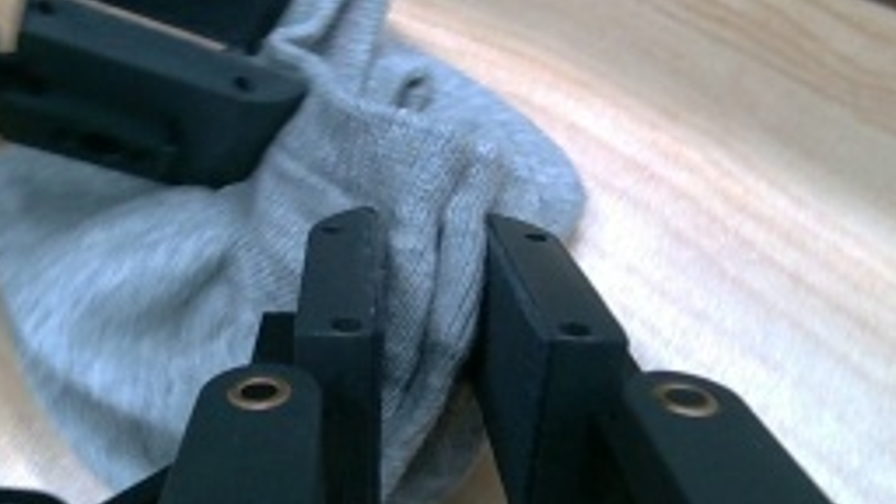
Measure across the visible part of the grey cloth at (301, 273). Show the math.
Physical span ≈ 8.0 cm
Edges: (64, 429), (530, 125)
Apparent span = √((530 − 64)² + (429 − 125)²) = 556 px
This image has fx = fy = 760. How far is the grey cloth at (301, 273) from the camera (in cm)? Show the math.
Depth = focal length × physical span ÷ apparent span = 760 × 8.0 ÷ 556 = 10.9 cm
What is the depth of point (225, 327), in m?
0.101
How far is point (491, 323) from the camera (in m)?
0.087
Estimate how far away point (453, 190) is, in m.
0.096
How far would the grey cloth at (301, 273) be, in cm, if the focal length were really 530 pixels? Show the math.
Depth = focal length × physical span ÷ apparent span = 530 × 8.0 ÷ 556 = 7.6 cm
